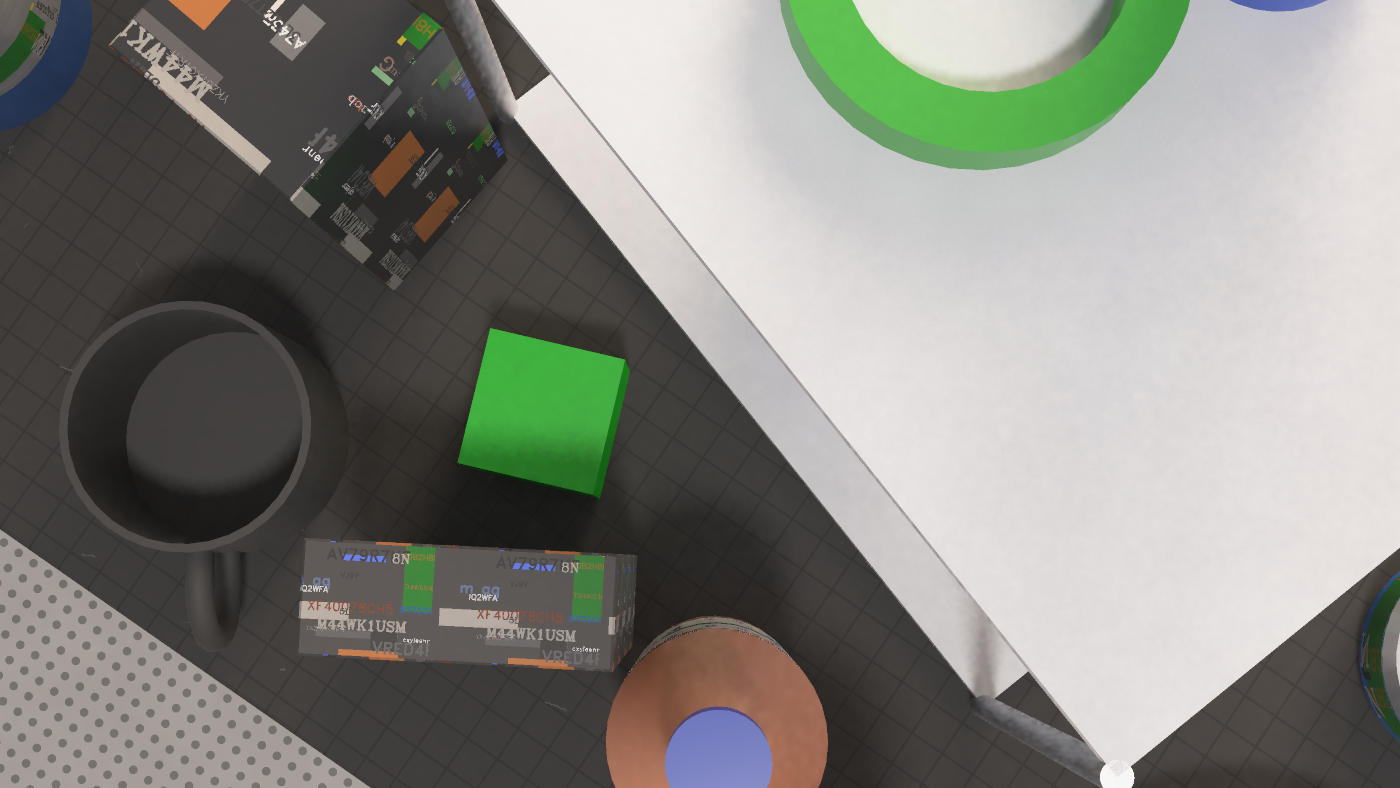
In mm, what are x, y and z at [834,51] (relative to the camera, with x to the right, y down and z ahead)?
(35, -88, 519)

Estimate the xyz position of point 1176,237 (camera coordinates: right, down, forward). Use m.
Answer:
(0.127, -0.042, 0.540)

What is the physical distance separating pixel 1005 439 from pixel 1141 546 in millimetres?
45

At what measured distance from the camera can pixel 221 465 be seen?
0.789 m

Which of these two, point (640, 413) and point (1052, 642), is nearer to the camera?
point (1052, 642)

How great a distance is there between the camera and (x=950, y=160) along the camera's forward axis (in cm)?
53.2

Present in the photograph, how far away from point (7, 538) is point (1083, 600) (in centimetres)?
107.4

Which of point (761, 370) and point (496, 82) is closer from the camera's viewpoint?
point (496, 82)

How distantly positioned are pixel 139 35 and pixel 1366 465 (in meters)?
0.372

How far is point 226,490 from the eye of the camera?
2.586ft

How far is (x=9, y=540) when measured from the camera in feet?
4.683

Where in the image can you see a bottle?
[716, 713]

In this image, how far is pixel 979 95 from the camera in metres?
0.518

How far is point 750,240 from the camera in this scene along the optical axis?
0.540 meters

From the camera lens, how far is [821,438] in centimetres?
78.6

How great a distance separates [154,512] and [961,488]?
14.93 inches

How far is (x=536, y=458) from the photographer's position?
0.742 metres

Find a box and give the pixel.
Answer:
(330, 111)

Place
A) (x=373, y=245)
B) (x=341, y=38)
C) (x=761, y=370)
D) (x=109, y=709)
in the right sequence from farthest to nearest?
(x=109, y=709) → (x=761, y=370) → (x=373, y=245) → (x=341, y=38)
